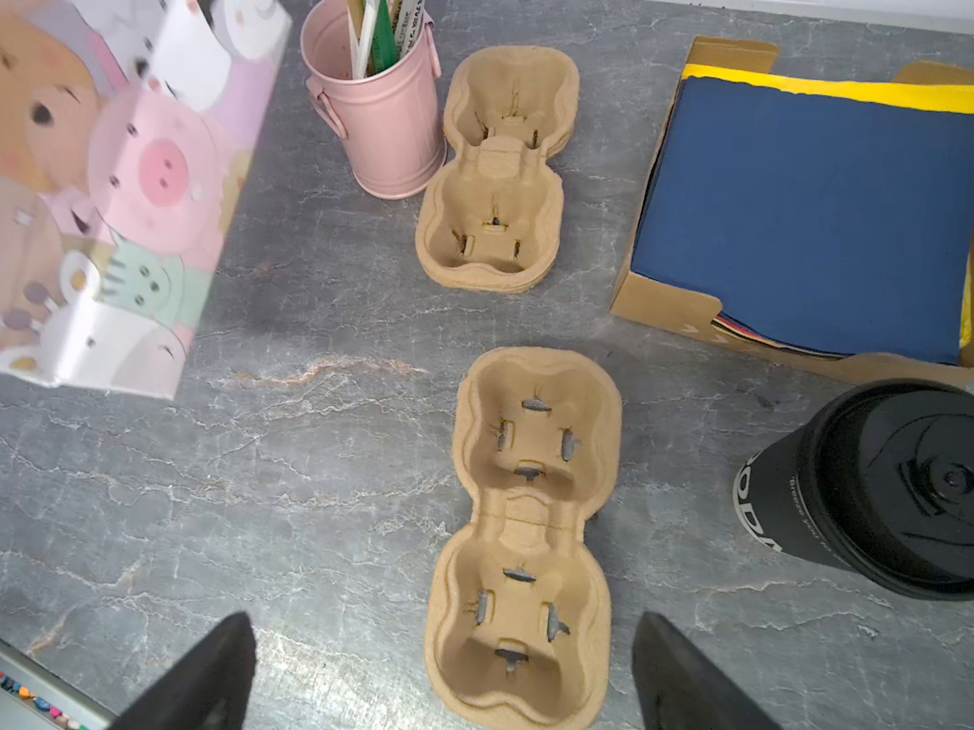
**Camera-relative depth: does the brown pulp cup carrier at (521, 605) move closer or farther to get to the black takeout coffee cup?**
Closer.

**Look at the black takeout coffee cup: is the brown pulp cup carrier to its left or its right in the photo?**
Left.

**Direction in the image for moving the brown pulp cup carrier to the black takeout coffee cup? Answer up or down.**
Up.

